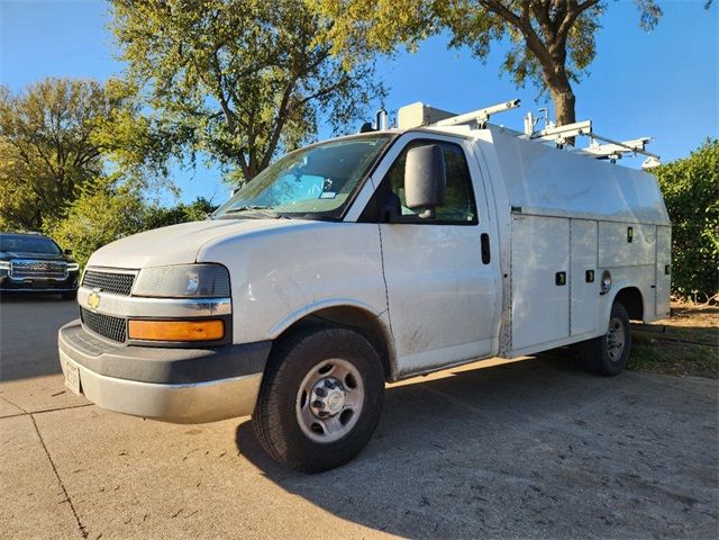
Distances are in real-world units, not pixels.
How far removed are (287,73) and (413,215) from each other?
16.9m

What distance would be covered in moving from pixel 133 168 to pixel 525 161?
58.8 ft

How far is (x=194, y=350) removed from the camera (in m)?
2.69

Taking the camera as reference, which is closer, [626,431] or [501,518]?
[501,518]

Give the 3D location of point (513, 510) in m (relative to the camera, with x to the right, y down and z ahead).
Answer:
(0.83, 1.29, 2.84)

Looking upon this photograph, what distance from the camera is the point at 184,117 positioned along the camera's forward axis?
18812 millimetres

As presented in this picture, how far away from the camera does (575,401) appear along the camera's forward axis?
4.87 m

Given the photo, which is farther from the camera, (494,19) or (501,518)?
(494,19)

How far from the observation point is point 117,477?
317 centimetres

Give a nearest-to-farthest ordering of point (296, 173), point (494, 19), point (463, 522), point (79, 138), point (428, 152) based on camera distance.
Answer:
point (463, 522) < point (428, 152) < point (296, 173) < point (494, 19) < point (79, 138)

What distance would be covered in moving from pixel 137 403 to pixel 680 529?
9.39 ft

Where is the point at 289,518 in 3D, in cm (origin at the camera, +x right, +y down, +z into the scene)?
(-36, 128, 273)

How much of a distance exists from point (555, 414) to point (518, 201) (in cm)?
182

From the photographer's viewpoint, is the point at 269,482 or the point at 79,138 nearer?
the point at 269,482

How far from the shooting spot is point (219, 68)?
1783 cm

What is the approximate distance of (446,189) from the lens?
149 inches

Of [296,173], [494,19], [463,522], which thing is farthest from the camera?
[494,19]

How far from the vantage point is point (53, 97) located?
30047 mm

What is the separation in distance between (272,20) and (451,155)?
52.2 feet

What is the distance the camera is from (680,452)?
146 inches

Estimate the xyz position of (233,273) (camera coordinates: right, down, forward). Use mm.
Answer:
(-664, 21, 2762)

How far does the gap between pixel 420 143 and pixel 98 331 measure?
2.50 meters

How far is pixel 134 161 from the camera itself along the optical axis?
18812 millimetres
